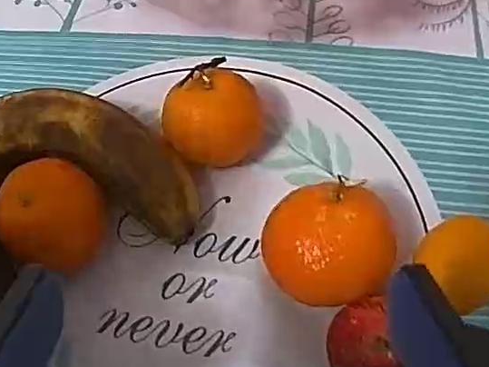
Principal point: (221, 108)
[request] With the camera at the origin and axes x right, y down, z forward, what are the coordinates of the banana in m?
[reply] (-0.092, 0.004, 0.223)
